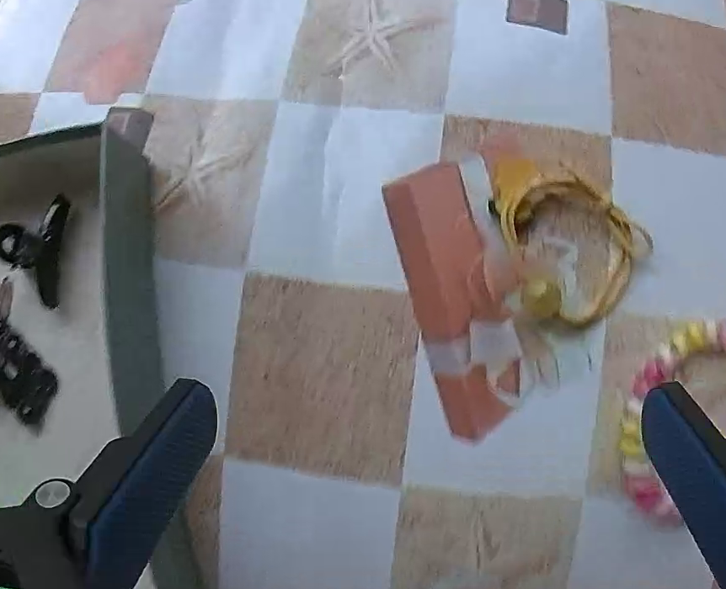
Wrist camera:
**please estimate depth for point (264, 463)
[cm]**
17.8

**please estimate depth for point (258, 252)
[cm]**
18.5

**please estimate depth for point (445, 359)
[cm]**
17.4

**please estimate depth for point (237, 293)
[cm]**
18.5

